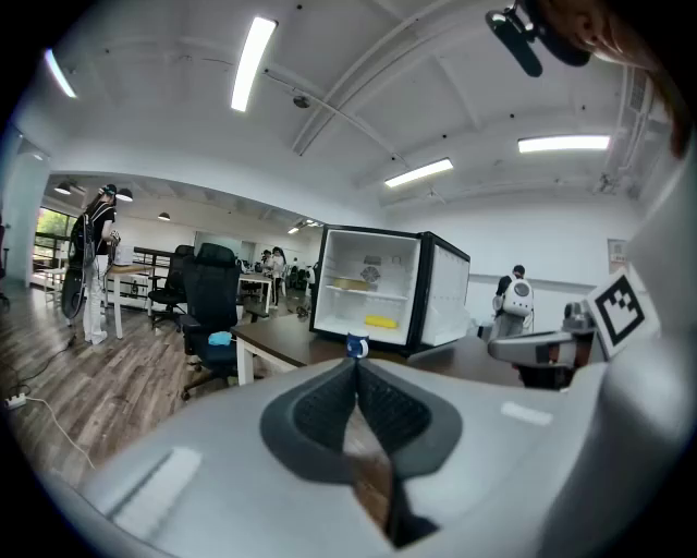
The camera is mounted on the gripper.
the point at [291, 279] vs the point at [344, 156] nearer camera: the point at [344, 156]
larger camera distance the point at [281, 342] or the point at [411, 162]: the point at [411, 162]
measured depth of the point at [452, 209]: 10.7 feet
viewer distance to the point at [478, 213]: 9.3 feet
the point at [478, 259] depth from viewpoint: 9.3 feet
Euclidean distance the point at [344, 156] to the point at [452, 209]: 8.7 feet
